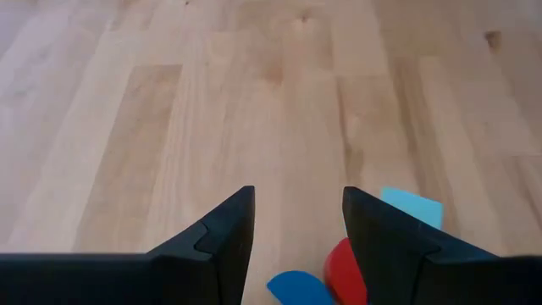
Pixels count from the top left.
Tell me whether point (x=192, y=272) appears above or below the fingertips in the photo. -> Below.
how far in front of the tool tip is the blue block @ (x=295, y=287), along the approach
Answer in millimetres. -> 11 mm.
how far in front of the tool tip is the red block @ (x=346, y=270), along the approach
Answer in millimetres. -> 15 mm.
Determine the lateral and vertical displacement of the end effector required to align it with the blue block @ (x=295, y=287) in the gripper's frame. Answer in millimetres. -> Right 1 mm, down 55 mm.
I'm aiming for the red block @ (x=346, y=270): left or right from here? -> Right!
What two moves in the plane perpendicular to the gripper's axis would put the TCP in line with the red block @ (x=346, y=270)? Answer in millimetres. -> Right 28 mm, down 48 mm.
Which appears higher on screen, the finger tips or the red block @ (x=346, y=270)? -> The finger tips.
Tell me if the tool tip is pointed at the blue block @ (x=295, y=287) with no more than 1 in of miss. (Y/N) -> N
